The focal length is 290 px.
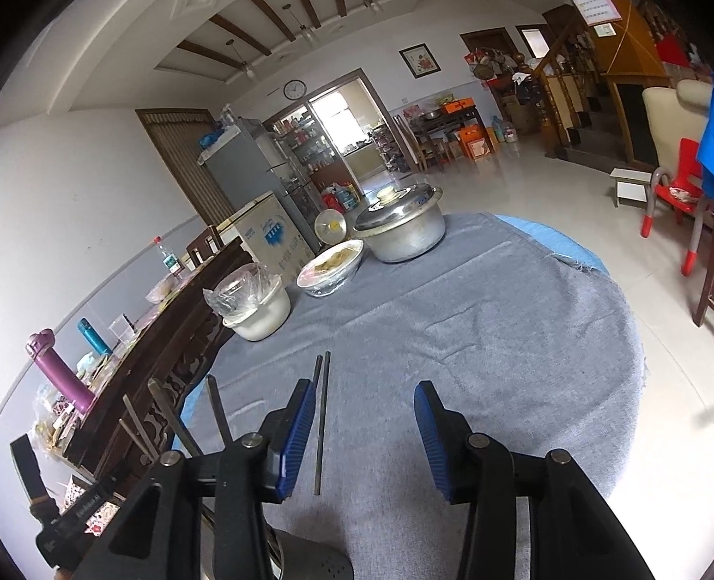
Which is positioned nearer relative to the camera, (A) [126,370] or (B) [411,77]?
(A) [126,370]

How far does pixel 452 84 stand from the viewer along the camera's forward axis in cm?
354.8

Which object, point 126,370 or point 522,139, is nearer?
point 126,370

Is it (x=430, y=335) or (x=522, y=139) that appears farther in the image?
(x=522, y=139)

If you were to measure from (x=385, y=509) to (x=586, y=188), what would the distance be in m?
2.401

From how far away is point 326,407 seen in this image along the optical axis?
1.195ft

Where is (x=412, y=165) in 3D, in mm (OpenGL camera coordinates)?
(895, 2075, -4315)

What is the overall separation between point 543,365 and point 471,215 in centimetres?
45.5

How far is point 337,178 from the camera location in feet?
14.541

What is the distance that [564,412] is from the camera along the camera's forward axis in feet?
0.634

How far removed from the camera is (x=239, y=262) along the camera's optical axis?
102.9 centimetres

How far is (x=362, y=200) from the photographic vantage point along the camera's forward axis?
4.425m

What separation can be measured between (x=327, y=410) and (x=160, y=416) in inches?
18.18

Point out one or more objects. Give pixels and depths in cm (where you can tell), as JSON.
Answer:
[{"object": "grey tablecloth", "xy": [496, 333], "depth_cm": 31.8}, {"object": "chopsticks", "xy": [321, 420]}]

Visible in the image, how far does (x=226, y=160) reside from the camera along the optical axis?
8.767 feet

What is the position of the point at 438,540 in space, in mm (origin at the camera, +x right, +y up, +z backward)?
(68, -207, -160)

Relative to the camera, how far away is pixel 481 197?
2.256 m

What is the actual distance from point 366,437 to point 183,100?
4.064 meters
